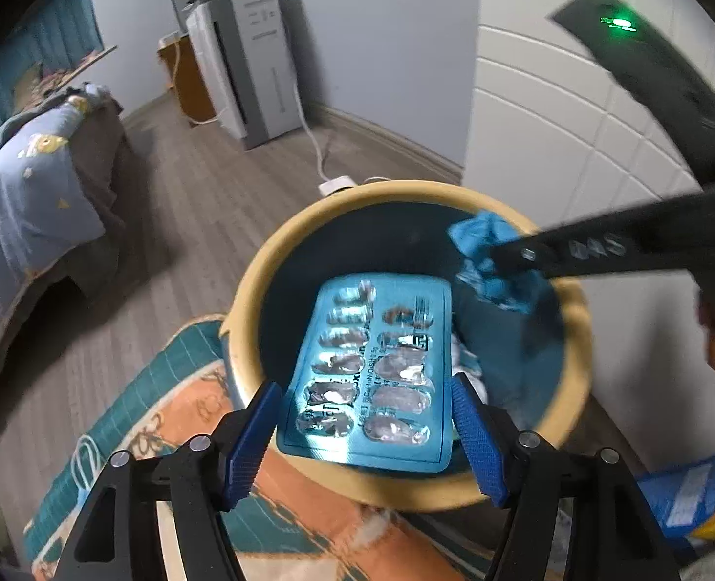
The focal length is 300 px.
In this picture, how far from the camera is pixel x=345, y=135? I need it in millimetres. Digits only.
865
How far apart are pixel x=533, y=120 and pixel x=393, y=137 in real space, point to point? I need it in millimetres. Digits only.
502
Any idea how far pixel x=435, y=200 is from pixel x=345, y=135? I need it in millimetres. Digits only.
739
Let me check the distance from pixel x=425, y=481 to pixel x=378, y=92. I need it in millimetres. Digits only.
797
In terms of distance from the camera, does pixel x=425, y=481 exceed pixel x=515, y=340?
Nope.
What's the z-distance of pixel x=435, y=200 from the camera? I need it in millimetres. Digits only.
261
